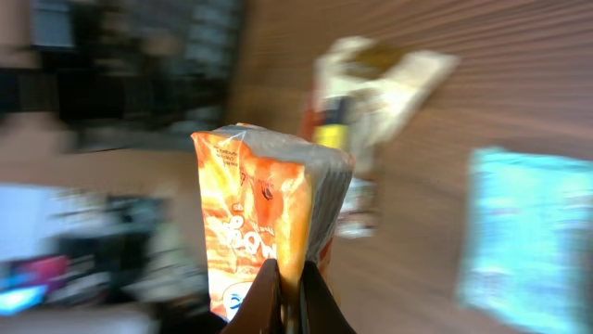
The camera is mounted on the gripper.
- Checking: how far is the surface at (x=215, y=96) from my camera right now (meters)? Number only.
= 0.604
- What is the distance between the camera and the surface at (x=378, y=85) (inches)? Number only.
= 12.3
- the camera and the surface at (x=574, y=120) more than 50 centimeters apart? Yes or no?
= no
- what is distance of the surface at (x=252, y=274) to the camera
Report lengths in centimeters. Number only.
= 11.1
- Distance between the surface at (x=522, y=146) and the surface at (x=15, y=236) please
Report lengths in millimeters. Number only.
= 1568
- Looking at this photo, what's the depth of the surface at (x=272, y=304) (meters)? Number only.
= 0.069
